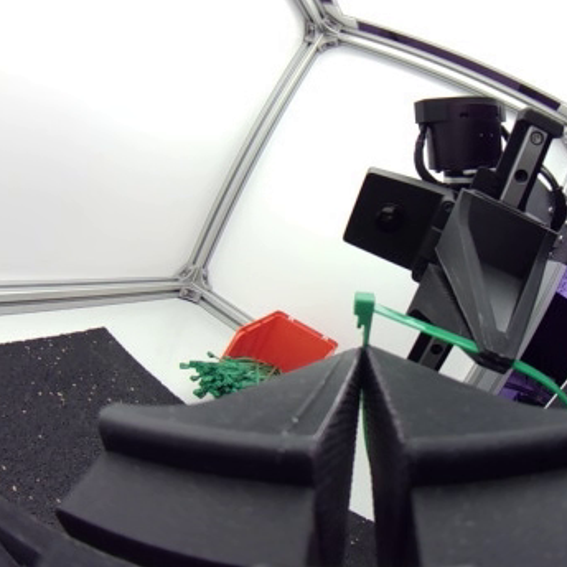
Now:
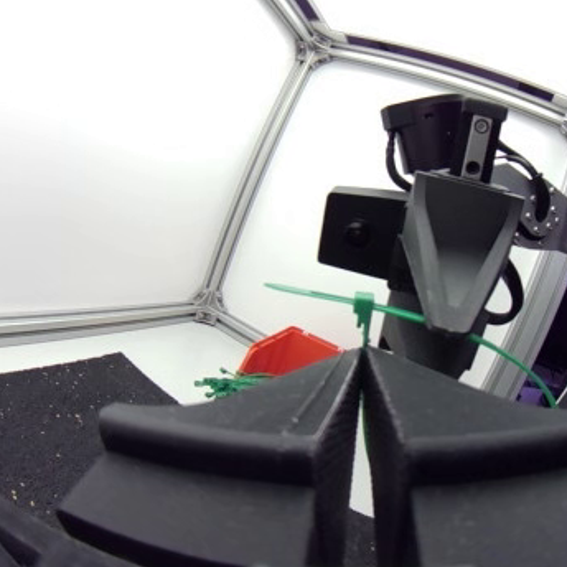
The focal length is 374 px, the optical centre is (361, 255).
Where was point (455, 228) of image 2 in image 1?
[496, 251]
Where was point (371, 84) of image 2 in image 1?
[379, 73]
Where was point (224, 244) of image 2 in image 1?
[214, 222]
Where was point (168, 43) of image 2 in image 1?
[179, 13]
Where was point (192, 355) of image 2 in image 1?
[174, 332]
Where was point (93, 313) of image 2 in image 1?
[77, 285]
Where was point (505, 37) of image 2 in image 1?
[520, 42]
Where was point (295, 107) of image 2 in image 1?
[298, 89]
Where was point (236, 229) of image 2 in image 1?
[227, 208]
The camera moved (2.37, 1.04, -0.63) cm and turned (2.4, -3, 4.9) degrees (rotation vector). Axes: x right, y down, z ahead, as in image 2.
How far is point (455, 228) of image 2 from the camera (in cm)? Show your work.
In image 1: (496, 251)
Lens distortion: too large to triangulate
Depth: about 15.5 cm
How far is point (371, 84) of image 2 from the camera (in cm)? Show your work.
In image 1: (379, 73)
Lens distortion: too large to triangulate
Depth: about 85.4 cm
